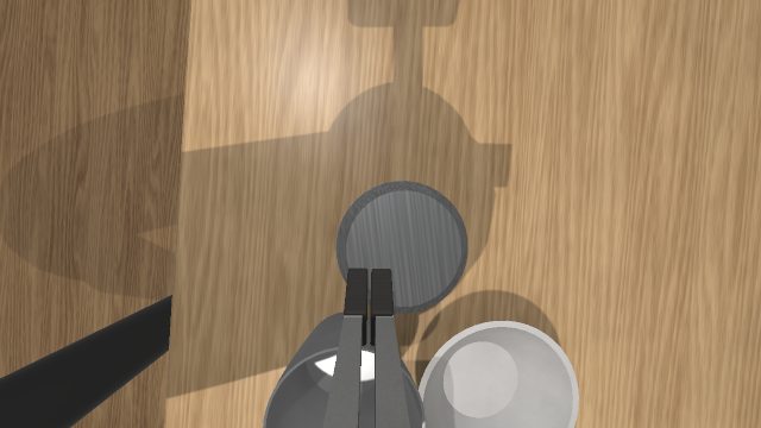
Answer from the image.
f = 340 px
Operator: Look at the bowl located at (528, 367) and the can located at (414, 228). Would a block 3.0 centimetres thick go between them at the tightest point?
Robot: Yes
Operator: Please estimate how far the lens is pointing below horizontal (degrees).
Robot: 85
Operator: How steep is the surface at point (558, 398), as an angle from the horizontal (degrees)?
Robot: 57
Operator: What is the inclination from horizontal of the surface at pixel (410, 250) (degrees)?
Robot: 0
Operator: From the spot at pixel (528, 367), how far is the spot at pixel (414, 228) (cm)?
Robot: 20.4
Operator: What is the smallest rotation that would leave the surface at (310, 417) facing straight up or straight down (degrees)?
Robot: 83
